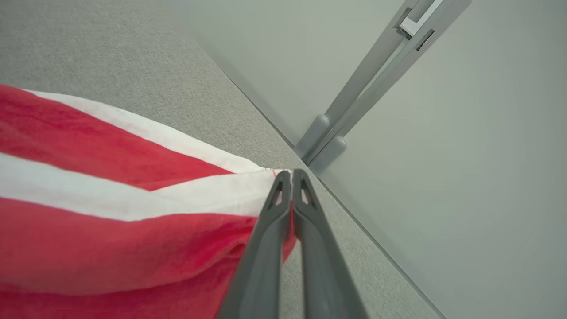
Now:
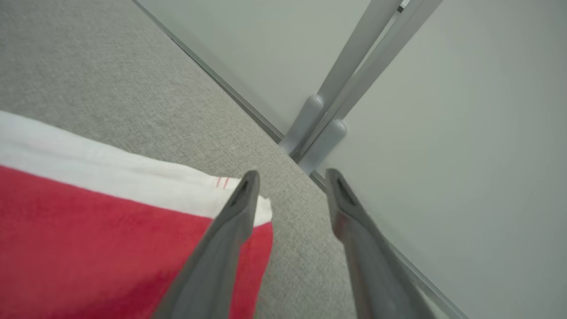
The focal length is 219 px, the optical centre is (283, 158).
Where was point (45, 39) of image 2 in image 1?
[155, 68]
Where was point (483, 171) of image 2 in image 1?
[457, 187]
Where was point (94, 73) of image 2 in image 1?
[186, 94]
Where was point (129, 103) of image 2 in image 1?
[208, 116]
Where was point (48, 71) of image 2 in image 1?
[161, 91]
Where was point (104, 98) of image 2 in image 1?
[194, 111]
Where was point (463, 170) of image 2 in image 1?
[441, 185]
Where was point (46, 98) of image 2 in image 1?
[164, 109]
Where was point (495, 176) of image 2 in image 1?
[465, 191]
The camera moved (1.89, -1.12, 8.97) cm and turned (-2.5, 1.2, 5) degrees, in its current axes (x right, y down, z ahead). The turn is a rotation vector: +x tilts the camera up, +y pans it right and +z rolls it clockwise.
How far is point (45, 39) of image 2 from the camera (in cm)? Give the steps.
In image 1: (155, 68)
Lens distortion: too large to triangulate
Depth by eye ≈ 15.8 cm
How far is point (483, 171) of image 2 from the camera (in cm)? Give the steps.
In image 1: (457, 187)
Lens distortion: too large to triangulate
Depth by eye ≈ 31.0 cm
